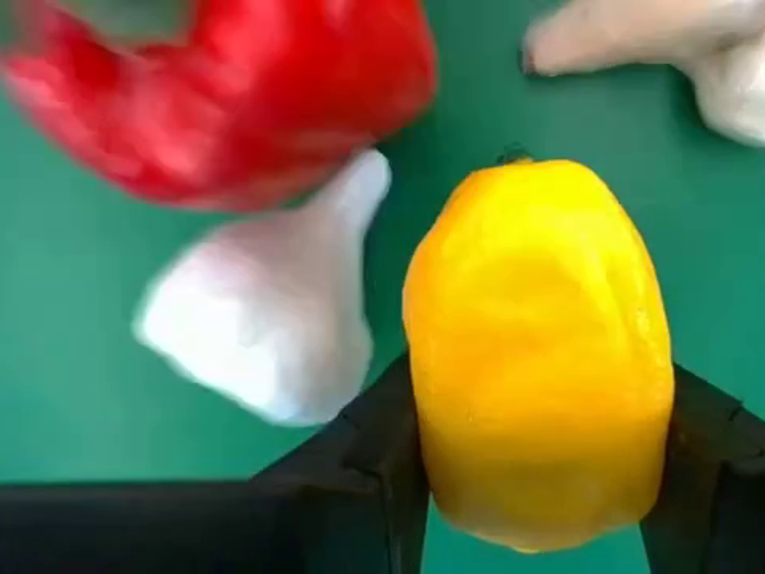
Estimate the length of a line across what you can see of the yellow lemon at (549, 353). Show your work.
Real size ≈ 3.8 cm
Endpoints: (413, 373), (668, 337)
Size in the image = √((668 − 413)² + (373 − 337)²) = 258 px
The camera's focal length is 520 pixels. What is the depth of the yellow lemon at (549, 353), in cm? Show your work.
Distance from the camera = focal length × real size / size in the image = 520 × 3.8 / 258 = 7.7 cm
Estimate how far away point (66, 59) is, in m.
0.077
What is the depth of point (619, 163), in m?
0.143
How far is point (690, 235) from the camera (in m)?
0.146
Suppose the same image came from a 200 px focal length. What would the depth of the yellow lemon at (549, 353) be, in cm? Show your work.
Distance from the camera = focal length × real size / size in the image = 200 × 3.8 / 258 = 2.9 cm
